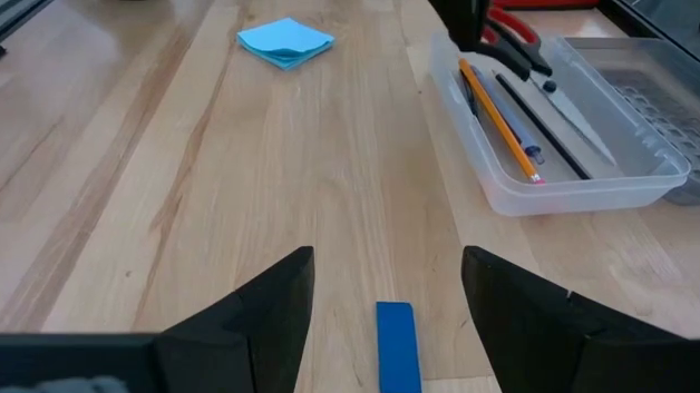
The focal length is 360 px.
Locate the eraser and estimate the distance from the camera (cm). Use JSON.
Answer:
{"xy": [397, 346], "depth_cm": 18.5}

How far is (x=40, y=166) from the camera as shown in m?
0.258

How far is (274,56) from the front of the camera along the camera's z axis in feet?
1.191

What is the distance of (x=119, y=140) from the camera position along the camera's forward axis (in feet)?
0.921

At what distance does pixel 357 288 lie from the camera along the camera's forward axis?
0.690 feet

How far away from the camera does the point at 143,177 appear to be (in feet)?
0.844

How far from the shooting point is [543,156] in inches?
11.45

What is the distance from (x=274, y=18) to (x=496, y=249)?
1.212ft

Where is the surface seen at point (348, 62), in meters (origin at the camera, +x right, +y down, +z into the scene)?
(-0.002, -0.139, 0.376)

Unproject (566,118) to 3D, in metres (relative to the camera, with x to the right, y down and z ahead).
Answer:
(0.198, -0.071, 0.326)

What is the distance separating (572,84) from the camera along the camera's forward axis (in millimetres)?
343

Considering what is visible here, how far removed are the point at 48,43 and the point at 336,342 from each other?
1.376ft

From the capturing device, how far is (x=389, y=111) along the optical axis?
325 millimetres

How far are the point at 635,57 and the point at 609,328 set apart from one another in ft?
1.533

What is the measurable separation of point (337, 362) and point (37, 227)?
0.670 feet

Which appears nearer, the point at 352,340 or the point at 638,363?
the point at 638,363

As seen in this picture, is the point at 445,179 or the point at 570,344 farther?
the point at 445,179

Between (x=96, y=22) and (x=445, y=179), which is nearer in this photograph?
(x=445, y=179)
